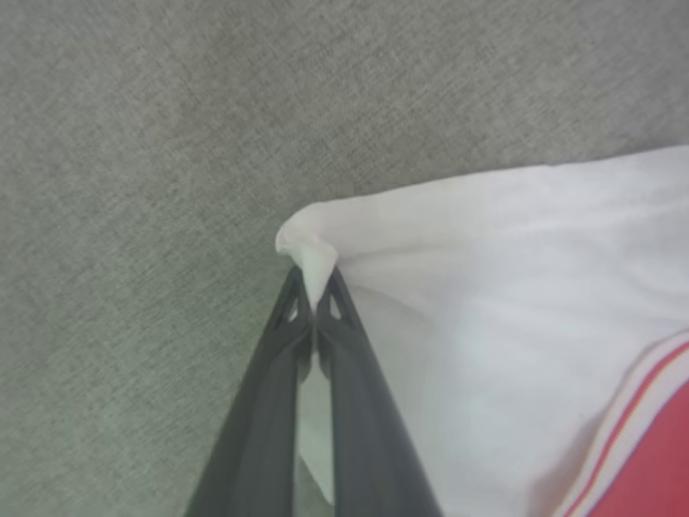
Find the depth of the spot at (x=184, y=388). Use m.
approximately 0.102 metres
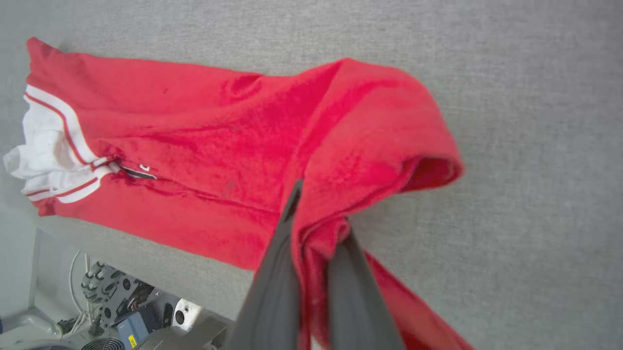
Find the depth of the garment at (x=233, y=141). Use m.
approximately 0.172 metres
